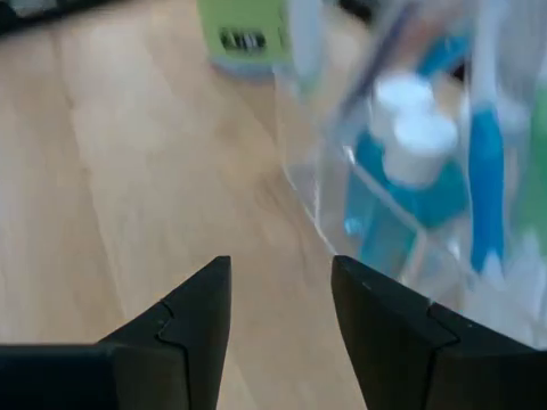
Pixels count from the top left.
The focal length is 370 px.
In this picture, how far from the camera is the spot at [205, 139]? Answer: about 11.3 inches
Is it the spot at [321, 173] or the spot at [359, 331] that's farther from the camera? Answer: the spot at [321, 173]
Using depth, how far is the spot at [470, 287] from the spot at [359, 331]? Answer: about 2.7 inches
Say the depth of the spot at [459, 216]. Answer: about 5.4 inches
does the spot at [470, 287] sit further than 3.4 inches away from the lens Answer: yes
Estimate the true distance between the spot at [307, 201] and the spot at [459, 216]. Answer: about 4.6 inches
